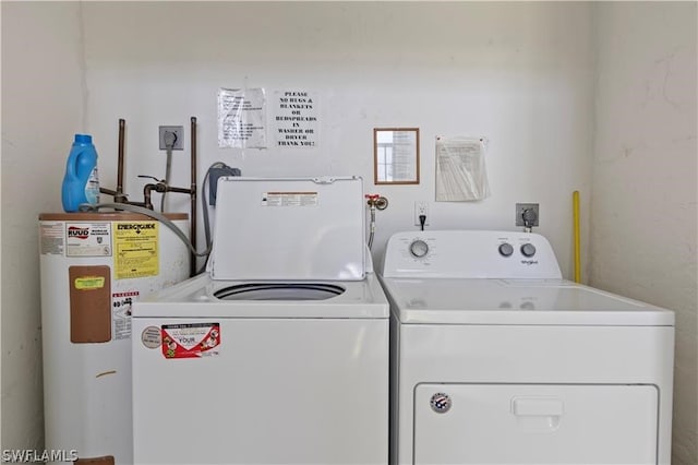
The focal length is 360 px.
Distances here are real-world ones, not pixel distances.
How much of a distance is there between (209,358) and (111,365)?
0.52 metres

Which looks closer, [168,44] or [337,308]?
[337,308]

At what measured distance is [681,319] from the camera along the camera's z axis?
1082 millimetres

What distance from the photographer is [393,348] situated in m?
0.91

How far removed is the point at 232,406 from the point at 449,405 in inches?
19.5

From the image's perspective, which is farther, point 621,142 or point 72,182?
point 621,142

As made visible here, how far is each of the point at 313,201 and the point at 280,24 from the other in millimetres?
818

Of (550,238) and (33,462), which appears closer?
(33,462)

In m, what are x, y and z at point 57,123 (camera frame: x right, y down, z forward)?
(-1.08, -0.40, 1.34)

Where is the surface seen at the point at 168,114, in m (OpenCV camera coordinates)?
(-0.77, -0.51, 1.55)

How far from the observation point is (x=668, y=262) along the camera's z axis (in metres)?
1.14

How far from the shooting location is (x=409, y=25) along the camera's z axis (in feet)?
5.15

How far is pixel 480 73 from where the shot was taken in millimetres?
1579

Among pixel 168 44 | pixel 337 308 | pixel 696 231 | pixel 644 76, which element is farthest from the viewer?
pixel 168 44

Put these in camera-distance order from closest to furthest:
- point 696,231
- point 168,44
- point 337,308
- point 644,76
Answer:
point 337,308 → point 696,231 → point 644,76 → point 168,44

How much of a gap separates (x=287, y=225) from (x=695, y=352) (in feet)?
4.28

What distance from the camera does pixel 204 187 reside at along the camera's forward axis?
153cm

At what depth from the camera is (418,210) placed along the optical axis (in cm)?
159

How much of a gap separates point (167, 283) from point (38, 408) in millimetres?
625

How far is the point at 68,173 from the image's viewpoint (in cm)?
114

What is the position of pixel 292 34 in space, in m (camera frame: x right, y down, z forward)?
(-0.24, -0.85, 1.56)

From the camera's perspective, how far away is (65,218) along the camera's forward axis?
106cm

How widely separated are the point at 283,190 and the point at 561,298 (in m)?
0.97
